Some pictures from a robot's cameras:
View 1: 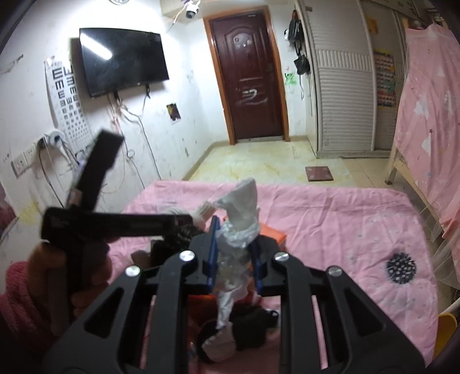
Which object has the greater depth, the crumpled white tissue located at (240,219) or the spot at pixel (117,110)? It's the spot at pixel (117,110).
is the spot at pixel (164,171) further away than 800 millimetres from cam Yes.
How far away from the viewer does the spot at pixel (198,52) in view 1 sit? Its depth is about 1996 millimetres.
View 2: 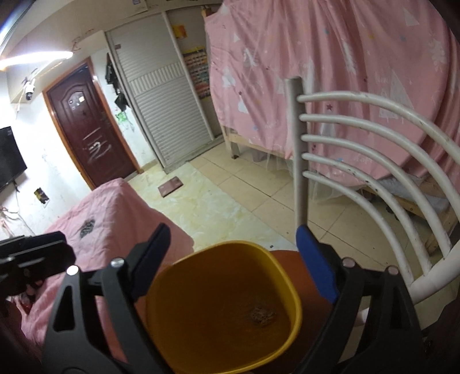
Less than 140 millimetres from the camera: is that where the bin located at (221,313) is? No.
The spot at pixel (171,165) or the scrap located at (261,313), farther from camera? The spot at pixel (171,165) is further.
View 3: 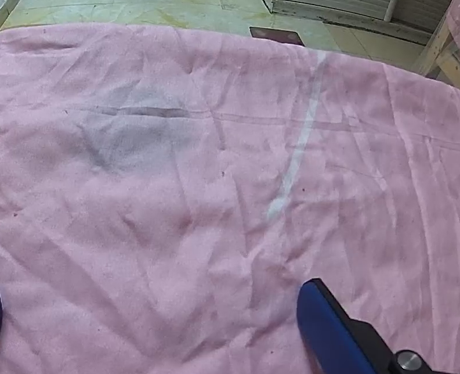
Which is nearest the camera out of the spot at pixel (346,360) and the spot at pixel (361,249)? Closer: the spot at pixel (346,360)
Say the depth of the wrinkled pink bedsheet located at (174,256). Roughly 119 millimetres from the viewpoint.
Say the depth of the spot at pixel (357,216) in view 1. The camera is 218 millimetres from the spot at pixel (357,216) in view 1.
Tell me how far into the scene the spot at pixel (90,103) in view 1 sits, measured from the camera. The camera is 773 millimetres from the spot at pixel (90,103) in view 1.
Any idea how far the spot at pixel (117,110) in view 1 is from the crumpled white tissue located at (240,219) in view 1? Best guess: 1362 millimetres.
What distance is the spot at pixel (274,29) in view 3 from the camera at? It's about 1729 millimetres away.
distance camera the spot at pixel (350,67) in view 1 1245 millimetres or so.
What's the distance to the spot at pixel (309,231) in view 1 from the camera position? It's roughly 223 millimetres from the lens.
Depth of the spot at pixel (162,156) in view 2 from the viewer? 2037 millimetres, roughly.
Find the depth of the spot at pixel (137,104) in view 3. The camera is 157 millimetres from the spot at pixel (137,104) in view 3.
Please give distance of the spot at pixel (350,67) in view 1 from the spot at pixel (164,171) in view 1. Just about 2194 millimetres.
